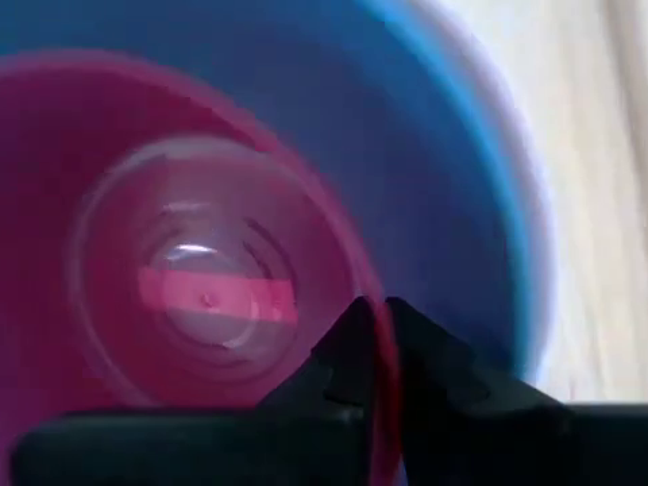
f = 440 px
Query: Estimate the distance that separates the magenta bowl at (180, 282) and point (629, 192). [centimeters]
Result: Approx. 18.0 cm
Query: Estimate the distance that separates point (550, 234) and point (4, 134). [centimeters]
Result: Approx. 18.8 cm
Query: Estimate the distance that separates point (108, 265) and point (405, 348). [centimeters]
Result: Approx. 10.9 cm
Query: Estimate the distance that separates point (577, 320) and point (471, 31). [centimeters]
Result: Approx. 12.7 cm
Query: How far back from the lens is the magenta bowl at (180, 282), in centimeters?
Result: Approx. 14.8 cm
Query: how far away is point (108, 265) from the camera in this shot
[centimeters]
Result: Approx. 14.6 cm
